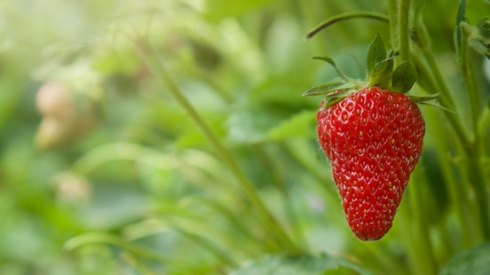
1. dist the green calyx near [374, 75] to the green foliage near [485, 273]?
0.077 m
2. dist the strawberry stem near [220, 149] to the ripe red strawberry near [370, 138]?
0.091 m
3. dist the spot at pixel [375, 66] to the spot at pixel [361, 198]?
0.035 m
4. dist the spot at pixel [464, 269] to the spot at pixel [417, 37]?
0.078 m
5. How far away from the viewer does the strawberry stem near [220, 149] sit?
0.340 m
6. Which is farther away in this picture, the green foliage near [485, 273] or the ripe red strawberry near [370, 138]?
the green foliage
